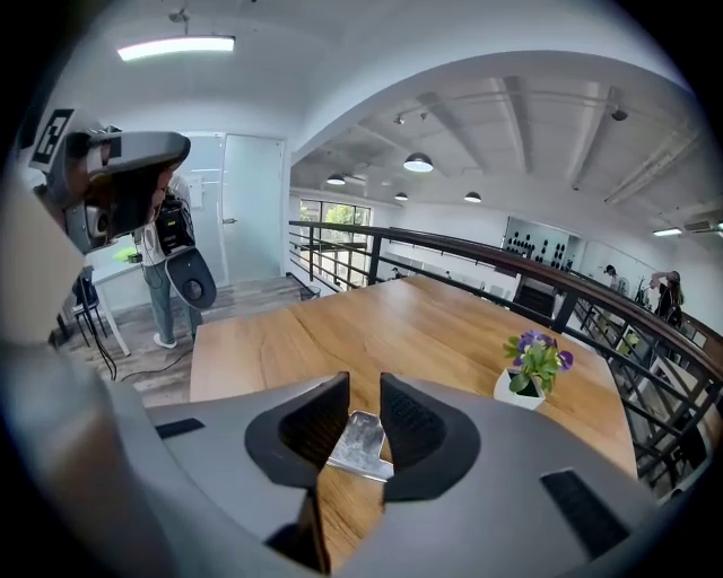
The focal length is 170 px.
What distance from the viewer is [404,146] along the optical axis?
395.6 cm

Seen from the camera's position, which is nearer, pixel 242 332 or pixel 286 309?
pixel 242 332

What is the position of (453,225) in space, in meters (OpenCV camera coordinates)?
(3.631, -2.685, 6.198)

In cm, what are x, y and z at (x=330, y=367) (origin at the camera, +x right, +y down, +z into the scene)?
(-6.5, 14.9, 31.4)

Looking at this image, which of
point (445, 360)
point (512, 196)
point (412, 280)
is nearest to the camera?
point (445, 360)

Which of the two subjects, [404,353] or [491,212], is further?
[491,212]

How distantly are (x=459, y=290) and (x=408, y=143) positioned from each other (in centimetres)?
522.0

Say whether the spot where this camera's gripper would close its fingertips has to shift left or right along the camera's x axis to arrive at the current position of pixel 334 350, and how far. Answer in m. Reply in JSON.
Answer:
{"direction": "left", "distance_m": 0.056}

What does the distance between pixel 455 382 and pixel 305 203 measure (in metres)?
6.97

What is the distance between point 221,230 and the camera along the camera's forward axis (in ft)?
6.89

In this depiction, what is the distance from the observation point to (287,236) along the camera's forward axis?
2771mm

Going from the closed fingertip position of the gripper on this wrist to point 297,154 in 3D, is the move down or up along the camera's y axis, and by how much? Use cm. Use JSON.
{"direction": "up", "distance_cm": 234.8}

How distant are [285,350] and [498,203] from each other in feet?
23.65

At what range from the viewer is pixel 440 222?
6.59 metres

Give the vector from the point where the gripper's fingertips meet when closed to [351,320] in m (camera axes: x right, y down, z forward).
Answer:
(-0.027, 0.028, 0.369)

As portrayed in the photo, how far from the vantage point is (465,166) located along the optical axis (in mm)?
4338

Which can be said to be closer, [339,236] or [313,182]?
[313,182]

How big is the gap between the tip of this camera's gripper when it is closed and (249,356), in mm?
318

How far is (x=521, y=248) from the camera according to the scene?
510.1 centimetres

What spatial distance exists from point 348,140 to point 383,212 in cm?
415.5

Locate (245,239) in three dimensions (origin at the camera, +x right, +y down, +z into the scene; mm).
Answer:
(-1927, -841, 2396)

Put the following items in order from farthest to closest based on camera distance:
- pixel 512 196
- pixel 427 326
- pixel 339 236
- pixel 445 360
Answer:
pixel 339 236 → pixel 512 196 → pixel 427 326 → pixel 445 360

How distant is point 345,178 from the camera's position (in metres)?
4.91

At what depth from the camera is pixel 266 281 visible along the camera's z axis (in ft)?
9.03

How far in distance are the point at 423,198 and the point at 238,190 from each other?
6.75 m

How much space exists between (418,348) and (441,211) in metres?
7.61

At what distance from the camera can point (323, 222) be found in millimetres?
1994
